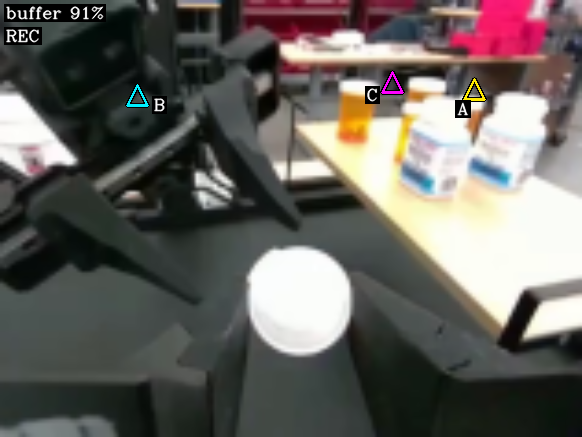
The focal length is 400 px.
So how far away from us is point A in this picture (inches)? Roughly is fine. From where the picture was taken, point A is about 132 inches away.
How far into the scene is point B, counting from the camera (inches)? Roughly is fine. Point B lies at roughly 8 inches from the camera.
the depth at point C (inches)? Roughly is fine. The distance between the lens and point C is 129 inches.
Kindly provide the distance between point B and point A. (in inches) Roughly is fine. The actual distance between point B and point A is close to 144 inches.
